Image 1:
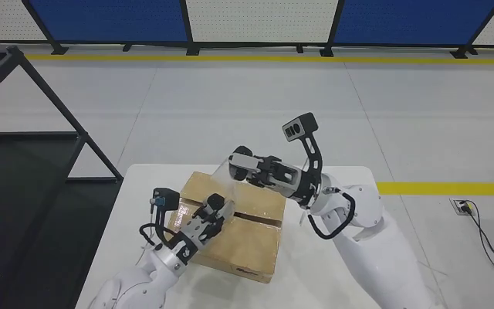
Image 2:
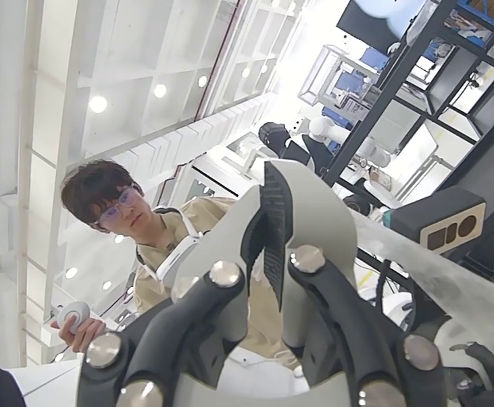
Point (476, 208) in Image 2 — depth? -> ~22.9 cm
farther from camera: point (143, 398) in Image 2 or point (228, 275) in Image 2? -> point (228, 275) in Image 2
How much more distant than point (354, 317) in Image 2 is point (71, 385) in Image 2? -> ~32.4 cm
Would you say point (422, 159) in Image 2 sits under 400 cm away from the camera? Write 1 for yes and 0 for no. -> 1
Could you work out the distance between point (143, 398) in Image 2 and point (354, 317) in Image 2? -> ~4.7 cm
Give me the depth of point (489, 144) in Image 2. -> ~84.1 cm
